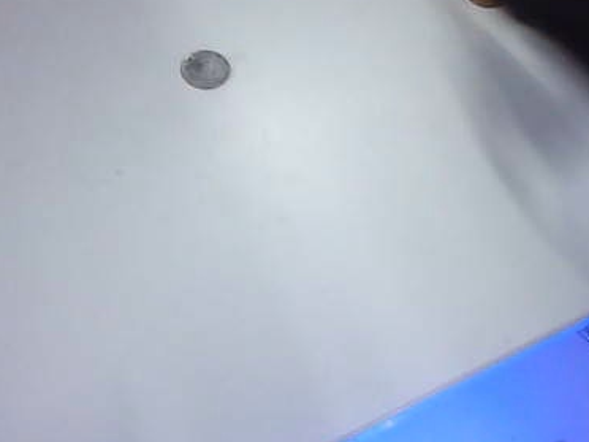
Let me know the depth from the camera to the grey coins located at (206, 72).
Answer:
Roughly 0.281 meters
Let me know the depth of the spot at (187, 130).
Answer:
Roughly 0.269 meters
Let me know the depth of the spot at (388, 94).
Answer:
Roughly 0.287 meters
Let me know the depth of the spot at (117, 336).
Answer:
Roughly 0.233 meters
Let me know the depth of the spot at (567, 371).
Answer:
Roughly 1.039 meters
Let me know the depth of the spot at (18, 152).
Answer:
Roughly 0.257 meters
